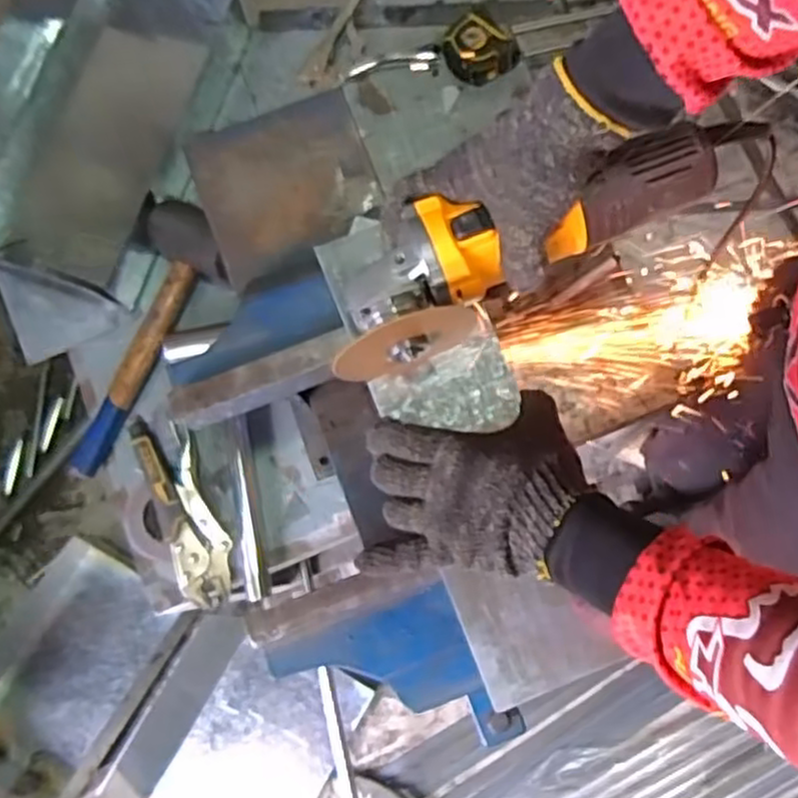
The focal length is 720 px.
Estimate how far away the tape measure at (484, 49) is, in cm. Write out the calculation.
Edge pixels: (453, 24), (505, 75)
Physical span across the line of sight ≈ 8.5 cm
Span in the image = sqrt((505 - 453)^2 + (75 - 24)^2) = 73 px
Depth = focal length * physical span / span in the image = 720 * 8.5 / 73 = 83.8 cm
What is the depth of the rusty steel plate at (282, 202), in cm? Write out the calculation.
Edge pixels: (206, 218), (369, 155)
Physical span across the line of sight ≈ 15.4 cm
Span in the image = sqrt((369 - 206)^2 + (218 - 155)^2) = 175 px
Depth = focal length * physical span / span in the image = 720 * 15.4 / 175 = 63.4 cm
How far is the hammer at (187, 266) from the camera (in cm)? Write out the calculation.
Edge pixels: (173, 199), (94, 477)
Physical span across the line of sight ≈ 30.9 cm
Span in the image = sqrt((173 - 94)^2 + (477 - 199)^2) = 289 px
Depth = focal length * physical span / span in the image = 720 * 30.9 / 289 = 77.0 cm
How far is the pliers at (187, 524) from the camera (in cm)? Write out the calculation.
Edge pixels: (137, 417), (217, 607)
Physical span across the line of sight ≈ 21.7 cm
Span in the image = sqrt((217 - 137)^2 + (607 - 417)^2) = 206 px
Depth = focal length * physical span / span in the image = 720 * 21.7 / 206 = 75.8 cm
